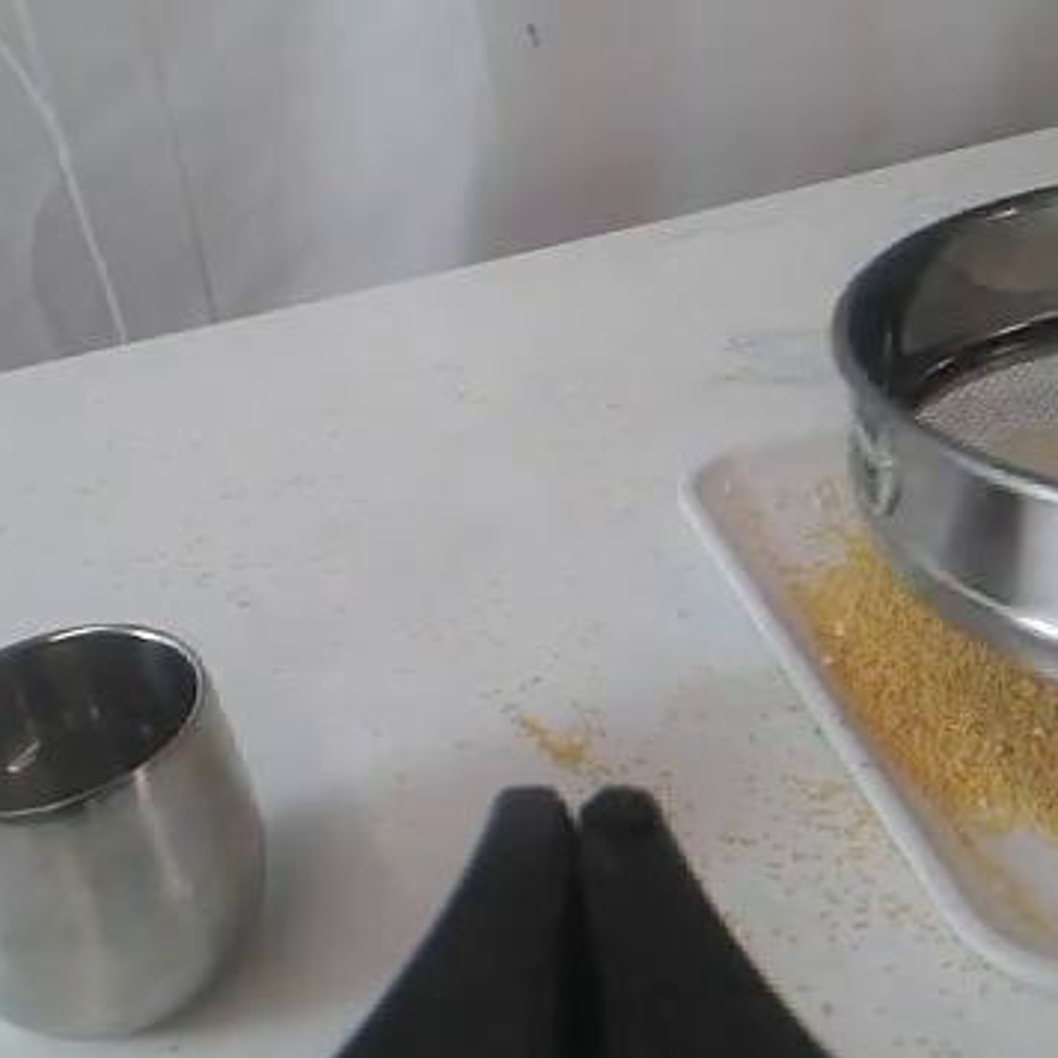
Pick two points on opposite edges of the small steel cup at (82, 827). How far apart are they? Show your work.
True size ≈ 9.5 cm
Edges: (22, 644), (150, 1030)
Size in the image = √((150 − 22)² + (1030 − 644)²) = 407 px
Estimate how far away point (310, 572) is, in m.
0.511
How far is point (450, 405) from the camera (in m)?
0.617
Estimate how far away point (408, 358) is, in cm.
66.5
